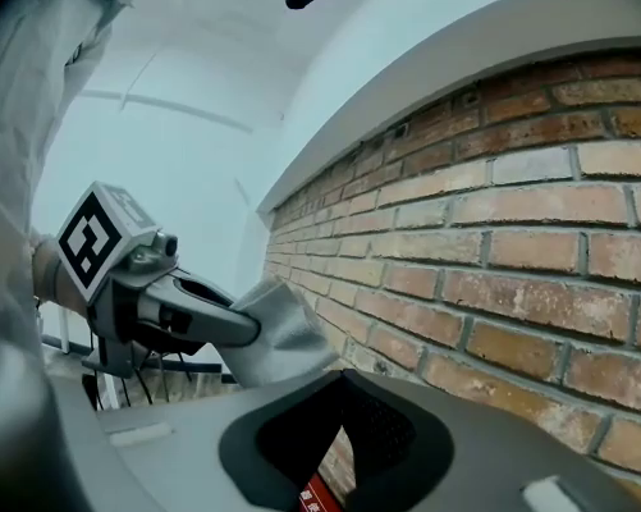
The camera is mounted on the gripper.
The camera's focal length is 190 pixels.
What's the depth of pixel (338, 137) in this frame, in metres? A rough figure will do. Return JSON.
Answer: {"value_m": 0.48}
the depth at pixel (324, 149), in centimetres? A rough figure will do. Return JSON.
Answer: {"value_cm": 55}
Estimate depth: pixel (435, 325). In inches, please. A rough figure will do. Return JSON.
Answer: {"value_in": 9}
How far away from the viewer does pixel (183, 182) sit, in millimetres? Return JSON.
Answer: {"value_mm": 1323}
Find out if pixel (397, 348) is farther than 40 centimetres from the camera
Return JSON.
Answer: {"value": false}
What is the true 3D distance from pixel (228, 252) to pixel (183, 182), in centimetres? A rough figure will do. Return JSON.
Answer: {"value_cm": 65}
